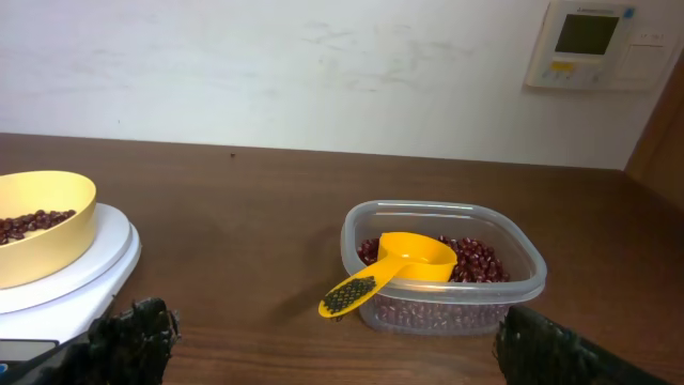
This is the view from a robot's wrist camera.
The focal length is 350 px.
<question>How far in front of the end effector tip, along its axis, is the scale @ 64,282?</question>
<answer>approximately 5.7 inches</answer>
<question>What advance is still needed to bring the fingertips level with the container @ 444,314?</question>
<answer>approximately 5.4 inches</answer>
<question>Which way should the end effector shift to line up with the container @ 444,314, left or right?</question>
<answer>right</answer>
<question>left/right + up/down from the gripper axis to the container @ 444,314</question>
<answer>right 3.2 inches and down 5.1 inches</answer>
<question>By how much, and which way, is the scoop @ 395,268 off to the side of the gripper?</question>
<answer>right 1.6 inches</answer>
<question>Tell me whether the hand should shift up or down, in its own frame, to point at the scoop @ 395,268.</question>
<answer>down</answer>
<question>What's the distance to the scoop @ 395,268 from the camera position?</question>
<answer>approximately 9.9 inches</answer>
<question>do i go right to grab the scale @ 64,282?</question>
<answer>no</answer>
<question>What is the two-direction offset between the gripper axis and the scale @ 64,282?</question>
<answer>left 8.6 inches and down 4.2 inches</answer>
